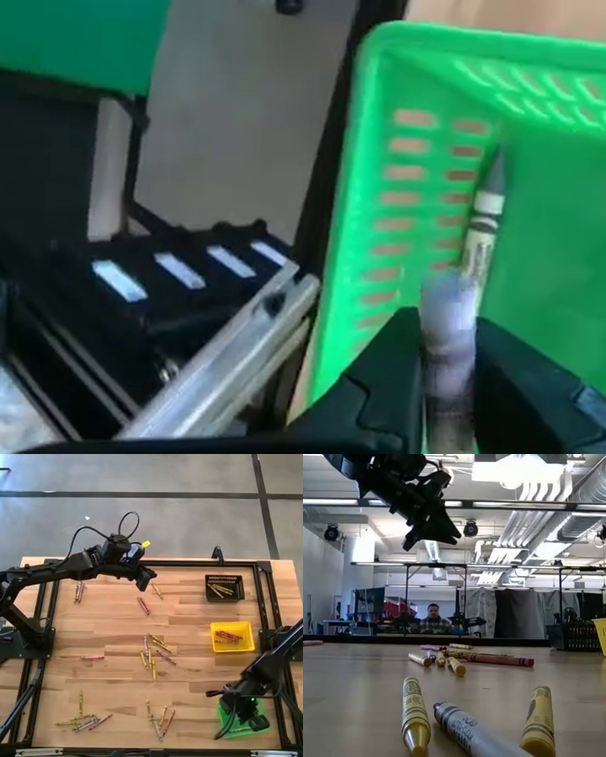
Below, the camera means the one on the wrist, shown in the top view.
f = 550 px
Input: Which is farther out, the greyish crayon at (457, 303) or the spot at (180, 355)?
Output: That's the spot at (180, 355).
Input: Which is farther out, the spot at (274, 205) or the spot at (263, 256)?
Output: That's the spot at (274, 205).
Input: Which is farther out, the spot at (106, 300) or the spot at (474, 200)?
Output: That's the spot at (106, 300).
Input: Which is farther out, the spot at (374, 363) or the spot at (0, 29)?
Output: That's the spot at (0, 29).
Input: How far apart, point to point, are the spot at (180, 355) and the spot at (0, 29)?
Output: Approximately 1298mm.
